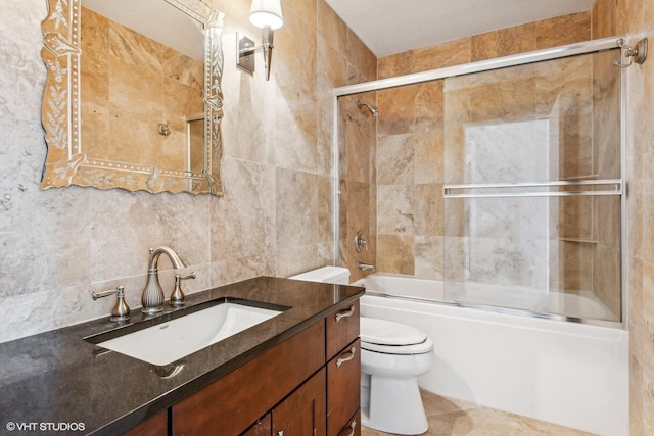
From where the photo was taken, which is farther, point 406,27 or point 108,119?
point 406,27

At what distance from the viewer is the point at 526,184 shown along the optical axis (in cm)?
229

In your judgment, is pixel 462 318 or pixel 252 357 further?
pixel 462 318

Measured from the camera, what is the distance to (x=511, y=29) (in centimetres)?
268

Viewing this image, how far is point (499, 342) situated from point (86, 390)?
2027mm

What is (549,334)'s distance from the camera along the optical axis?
73.2 inches

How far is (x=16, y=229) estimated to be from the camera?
854 millimetres

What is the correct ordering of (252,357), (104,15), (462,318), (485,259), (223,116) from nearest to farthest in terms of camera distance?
(252,357), (104,15), (223,116), (462,318), (485,259)

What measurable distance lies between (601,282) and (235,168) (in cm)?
213

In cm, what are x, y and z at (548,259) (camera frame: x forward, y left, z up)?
(231, -150, -28)

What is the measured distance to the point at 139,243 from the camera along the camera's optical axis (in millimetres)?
1134

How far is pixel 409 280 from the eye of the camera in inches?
114

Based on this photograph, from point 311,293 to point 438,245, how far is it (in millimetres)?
1823

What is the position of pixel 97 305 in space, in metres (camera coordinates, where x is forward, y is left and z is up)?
(1.02, 0.69, -0.26)

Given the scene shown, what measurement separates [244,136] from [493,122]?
1858 millimetres

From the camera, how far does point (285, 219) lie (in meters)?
1.90

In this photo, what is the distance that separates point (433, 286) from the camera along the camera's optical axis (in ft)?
9.15

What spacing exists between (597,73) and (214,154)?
7.06 feet

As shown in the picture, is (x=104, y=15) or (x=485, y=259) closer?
(x=104, y=15)

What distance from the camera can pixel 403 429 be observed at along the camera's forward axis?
5.74 feet

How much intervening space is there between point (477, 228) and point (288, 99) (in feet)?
5.31

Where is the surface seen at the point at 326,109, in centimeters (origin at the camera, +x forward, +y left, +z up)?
(239, 0, 76)

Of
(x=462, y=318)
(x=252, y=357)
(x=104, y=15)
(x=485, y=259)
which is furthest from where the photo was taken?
(x=485, y=259)
